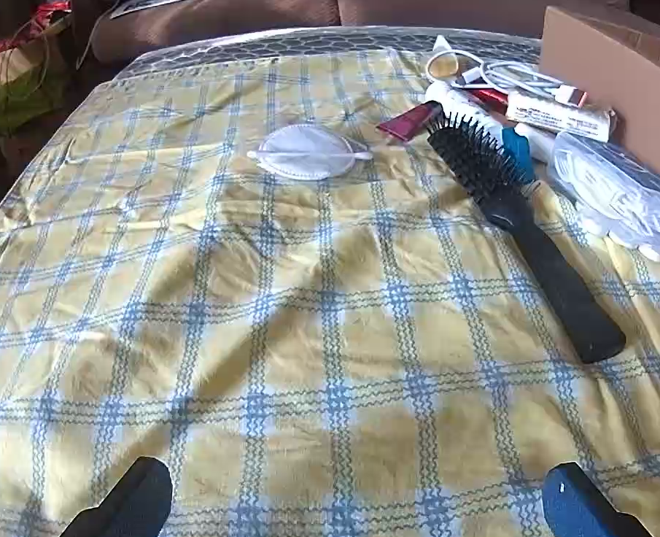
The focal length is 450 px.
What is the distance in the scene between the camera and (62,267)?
217mm

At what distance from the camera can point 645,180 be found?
199mm

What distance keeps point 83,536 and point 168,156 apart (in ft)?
0.88

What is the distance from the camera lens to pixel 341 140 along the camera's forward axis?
0.27m

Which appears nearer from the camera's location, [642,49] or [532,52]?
[642,49]

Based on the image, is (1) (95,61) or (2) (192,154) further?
(1) (95,61)

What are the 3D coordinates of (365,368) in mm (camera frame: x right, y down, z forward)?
(13, 37, 164)

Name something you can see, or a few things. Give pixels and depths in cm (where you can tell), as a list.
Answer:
- clear plastic case [624,198]
- white mask [307,154]: 26.2 cm
- black hairbrush [522,212]: 22.8 cm

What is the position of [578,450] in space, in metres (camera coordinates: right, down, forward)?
(0.089, 0.063, 0.132)

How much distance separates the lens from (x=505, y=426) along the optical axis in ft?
0.47

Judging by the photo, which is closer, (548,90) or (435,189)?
(435,189)

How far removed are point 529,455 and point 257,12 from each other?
42.15 inches

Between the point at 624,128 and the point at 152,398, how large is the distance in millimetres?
349

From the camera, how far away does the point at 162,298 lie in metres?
0.19

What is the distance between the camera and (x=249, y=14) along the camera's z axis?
36.55 inches

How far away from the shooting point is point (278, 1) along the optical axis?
935 millimetres

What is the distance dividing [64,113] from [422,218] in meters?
1.27

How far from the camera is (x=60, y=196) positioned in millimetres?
271
